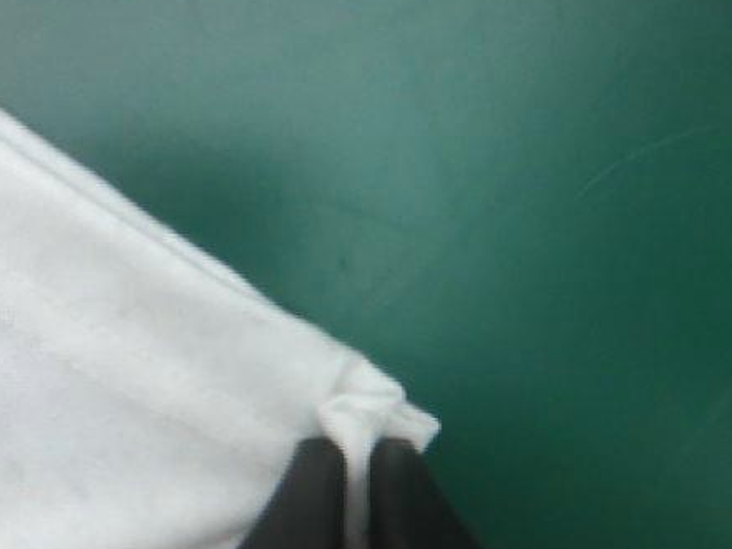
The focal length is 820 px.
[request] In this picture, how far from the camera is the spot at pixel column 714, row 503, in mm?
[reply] 133mm
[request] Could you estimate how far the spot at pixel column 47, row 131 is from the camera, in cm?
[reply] 10.6cm
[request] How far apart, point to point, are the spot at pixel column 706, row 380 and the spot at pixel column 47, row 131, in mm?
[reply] 104mm
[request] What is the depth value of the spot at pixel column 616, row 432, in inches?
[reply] 5.1in
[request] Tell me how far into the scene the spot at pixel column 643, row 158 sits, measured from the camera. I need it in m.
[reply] 0.124m
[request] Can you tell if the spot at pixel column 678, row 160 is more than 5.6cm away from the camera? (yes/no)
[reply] Yes
